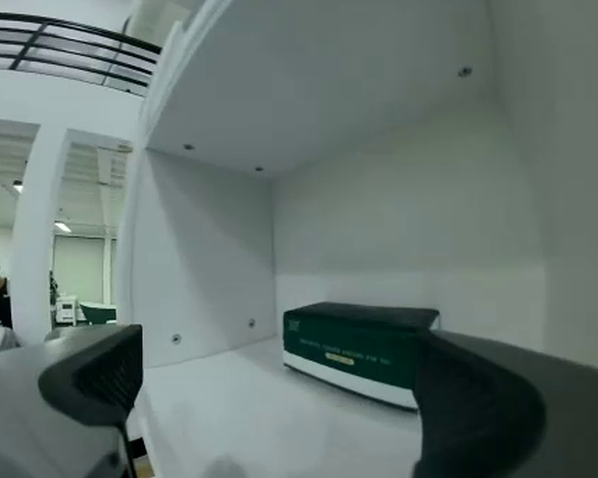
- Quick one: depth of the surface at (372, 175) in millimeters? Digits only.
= 270
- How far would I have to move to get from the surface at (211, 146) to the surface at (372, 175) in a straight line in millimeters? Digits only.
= 222
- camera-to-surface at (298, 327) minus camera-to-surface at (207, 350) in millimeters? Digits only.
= -40
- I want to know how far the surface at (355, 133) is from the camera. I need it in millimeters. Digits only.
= 255
